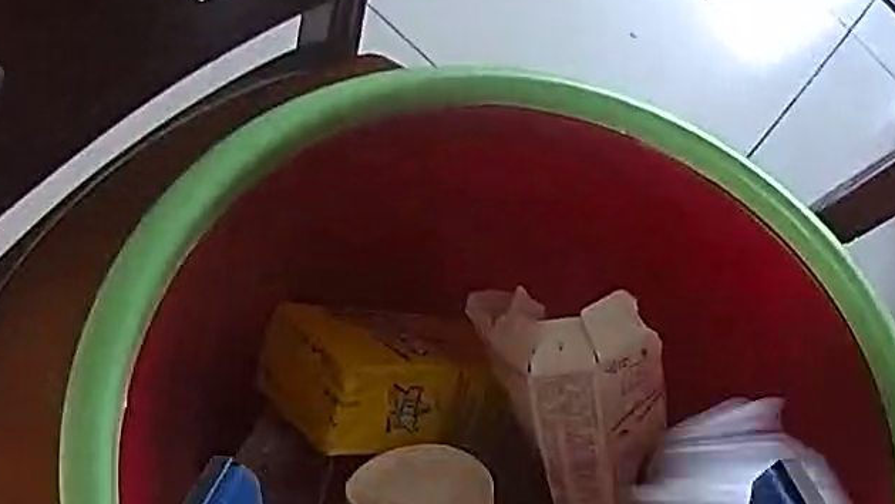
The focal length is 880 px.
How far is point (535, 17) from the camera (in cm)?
110.9
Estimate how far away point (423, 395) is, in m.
0.322
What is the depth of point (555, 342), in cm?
28.4
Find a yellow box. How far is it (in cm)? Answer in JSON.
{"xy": [350, 379], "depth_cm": 29.6}
